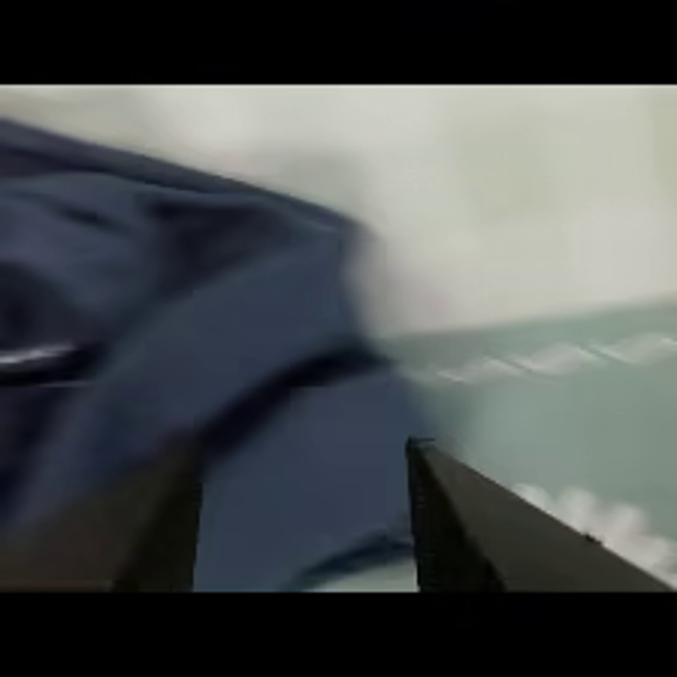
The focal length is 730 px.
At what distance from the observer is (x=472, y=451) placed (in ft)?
1.071

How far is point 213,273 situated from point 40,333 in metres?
0.074

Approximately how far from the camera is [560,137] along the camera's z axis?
28.8 cm

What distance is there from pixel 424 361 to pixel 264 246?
0.282 feet

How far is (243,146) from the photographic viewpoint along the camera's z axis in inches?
12.08

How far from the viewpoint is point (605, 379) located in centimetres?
31.1

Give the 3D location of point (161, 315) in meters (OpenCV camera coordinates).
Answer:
(-0.063, -0.014, 0.299)

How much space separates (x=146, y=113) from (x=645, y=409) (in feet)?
0.814

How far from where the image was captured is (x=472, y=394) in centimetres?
32.1

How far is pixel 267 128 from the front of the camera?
304 mm

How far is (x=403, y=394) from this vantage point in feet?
1.050

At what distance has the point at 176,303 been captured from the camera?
11.81 inches

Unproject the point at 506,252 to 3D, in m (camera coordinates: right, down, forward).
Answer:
(0.079, -0.041, 0.303)

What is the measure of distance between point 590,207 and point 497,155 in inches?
1.70

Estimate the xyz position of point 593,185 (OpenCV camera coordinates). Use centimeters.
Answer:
(11.2, -6.6, 29.1)

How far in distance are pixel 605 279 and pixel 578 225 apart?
0.084 feet

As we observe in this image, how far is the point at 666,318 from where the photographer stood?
11.88 inches

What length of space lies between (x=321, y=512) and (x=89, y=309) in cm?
12.9
